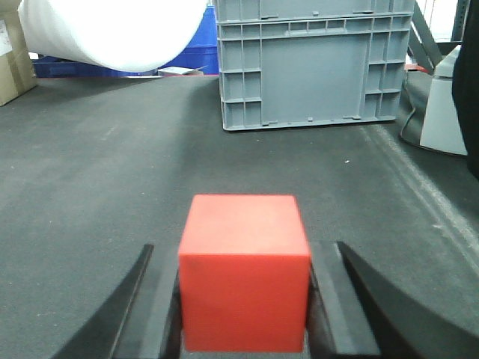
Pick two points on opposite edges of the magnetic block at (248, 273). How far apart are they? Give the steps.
Actual span ≈ 3.2 cm
Edges: (179, 273), (309, 273)
Span in pixels = 309 - 179 = 130 px
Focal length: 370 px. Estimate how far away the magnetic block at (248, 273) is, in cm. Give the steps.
Depth = focal length × actual span / span in pixels = 370 × 3.2 / 130 = 9.1 cm
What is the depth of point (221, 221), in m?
0.102
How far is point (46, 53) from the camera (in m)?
1.324
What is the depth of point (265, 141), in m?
0.791
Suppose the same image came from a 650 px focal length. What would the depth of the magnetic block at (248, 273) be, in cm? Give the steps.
Depth = focal length × actual span / span in pixels = 650 × 3.2 / 130 = 16.0 cm
